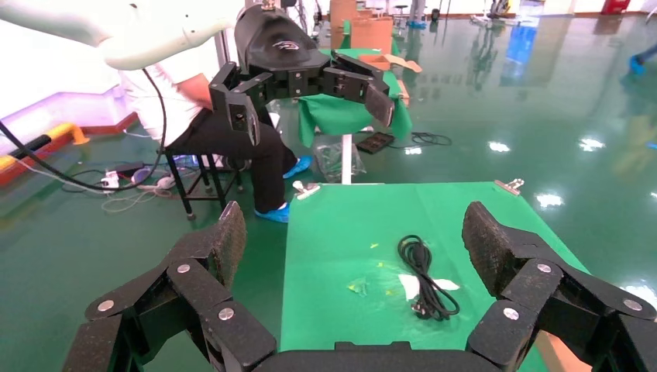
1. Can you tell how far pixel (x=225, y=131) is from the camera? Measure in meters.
That's 1.053 m.
